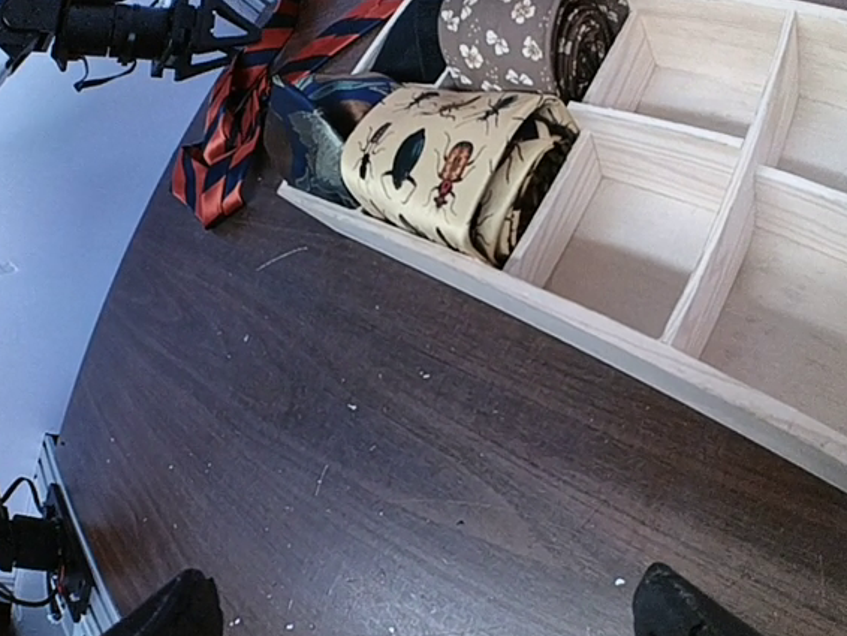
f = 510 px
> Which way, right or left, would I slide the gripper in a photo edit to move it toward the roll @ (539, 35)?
right
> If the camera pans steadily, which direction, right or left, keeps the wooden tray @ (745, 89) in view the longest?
right
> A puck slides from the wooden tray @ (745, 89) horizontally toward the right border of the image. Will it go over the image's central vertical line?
no
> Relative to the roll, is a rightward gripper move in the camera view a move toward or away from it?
toward
